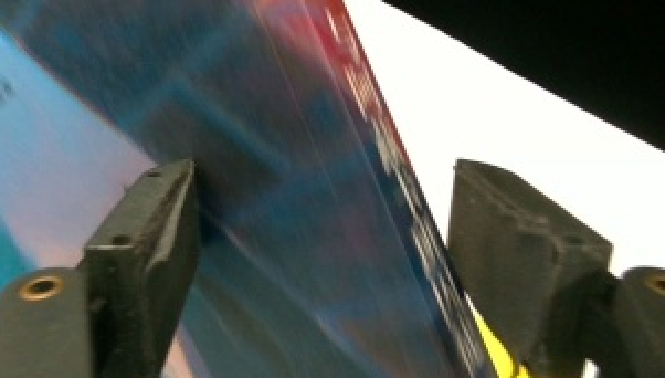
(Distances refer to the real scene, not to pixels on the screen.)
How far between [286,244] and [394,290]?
2.6 cm

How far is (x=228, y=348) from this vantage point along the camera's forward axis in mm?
131

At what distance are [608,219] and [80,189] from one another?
318 millimetres

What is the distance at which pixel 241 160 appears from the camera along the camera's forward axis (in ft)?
0.36

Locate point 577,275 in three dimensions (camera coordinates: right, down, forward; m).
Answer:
(0.035, 0.012, 0.073)

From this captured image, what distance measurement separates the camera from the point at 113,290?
2.64 inches

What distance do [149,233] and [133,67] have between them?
0.06 meters

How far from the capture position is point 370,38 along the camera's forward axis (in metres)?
0.44

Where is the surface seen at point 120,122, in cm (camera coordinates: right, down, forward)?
(-5.7, -1.8, 12.2)

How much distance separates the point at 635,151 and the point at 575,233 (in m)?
0.36

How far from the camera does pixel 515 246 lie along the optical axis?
0.08 m

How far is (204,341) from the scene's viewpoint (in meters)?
0.13

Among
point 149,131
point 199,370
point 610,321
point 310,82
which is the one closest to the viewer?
point 610,321

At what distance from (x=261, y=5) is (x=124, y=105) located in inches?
1.93

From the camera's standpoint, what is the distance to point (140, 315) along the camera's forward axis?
0.224 feet

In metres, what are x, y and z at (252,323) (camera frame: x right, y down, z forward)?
(-0.021, 0.035, 0.124)

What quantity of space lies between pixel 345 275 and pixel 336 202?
0.02 meters

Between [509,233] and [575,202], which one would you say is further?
[575,202]

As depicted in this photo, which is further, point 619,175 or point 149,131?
point 619,175

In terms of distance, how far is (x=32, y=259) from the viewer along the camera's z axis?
15.9cm

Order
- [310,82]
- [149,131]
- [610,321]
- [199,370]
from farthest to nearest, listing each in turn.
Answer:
1. [199,370]
2. [149,131]
3. [310,82]
4. [610,321]

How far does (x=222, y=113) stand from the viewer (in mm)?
108

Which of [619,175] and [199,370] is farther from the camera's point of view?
[619,175]
